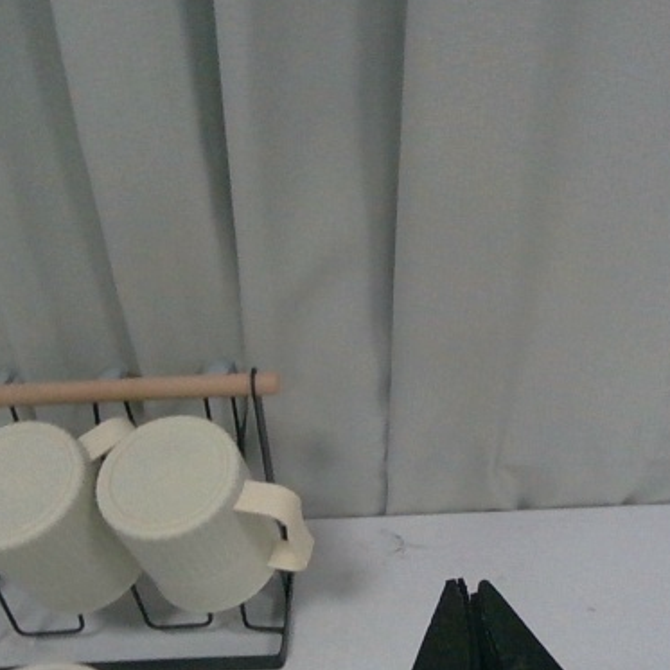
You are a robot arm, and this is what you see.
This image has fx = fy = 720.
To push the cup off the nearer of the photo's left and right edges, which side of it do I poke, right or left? Right.
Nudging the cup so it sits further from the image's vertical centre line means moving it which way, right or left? Left.
